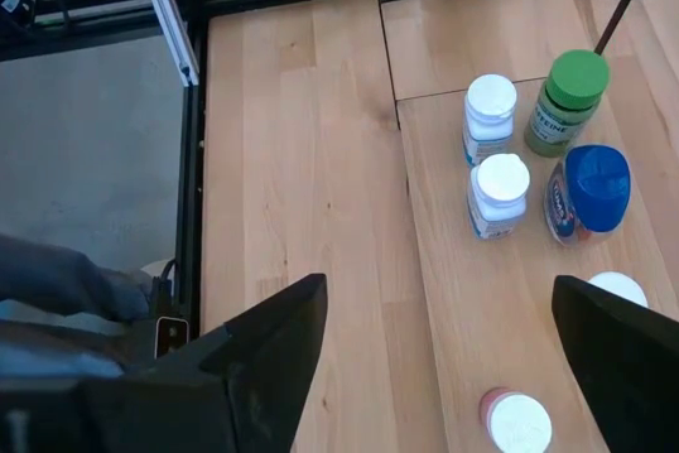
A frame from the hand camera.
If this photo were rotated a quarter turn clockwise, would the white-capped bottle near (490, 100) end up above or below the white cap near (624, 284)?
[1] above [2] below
1
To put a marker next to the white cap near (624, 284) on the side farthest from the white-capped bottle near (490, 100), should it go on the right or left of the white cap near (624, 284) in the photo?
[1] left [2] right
2
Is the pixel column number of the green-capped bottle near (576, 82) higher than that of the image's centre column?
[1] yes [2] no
1
